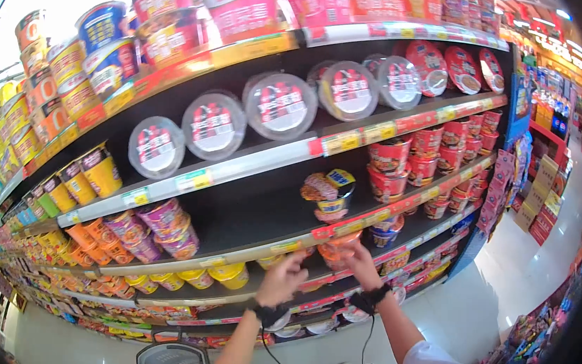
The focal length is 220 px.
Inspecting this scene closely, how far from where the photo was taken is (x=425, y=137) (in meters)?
0.536

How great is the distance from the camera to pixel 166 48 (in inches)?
11.16

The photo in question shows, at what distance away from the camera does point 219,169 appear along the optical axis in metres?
0.428

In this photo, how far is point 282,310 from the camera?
0.405m

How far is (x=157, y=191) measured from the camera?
1.358 feet

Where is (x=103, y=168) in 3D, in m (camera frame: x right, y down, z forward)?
(-0.469, -0.026, 0.387)

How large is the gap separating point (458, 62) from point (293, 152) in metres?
0.727

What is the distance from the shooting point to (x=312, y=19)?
1.032 feet

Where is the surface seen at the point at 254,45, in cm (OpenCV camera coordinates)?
(-5.7, -22.4, 30.0)

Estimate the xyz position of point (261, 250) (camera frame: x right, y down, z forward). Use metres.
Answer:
(-0.083, 0.196, 0.590)

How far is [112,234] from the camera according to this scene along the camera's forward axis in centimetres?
49.5

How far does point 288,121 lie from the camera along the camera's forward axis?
1.463ft

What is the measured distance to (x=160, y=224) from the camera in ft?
1.570
